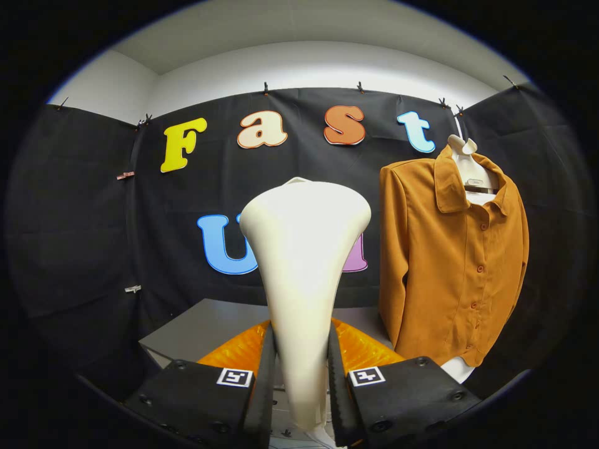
Tell me the distance from the camera to the rust-orange buttoned shirt at pixel x=453, y=262. (in millimeters) Digits only.
310

How far does the grey table at pixel x=197, y=331 lie from the point of view of this shot? (in millimeters) Digits only.
388

How much distance separates the camera from the white mannequin torso at pixel x=470, y=171? (in millimeters) Digits only.
316

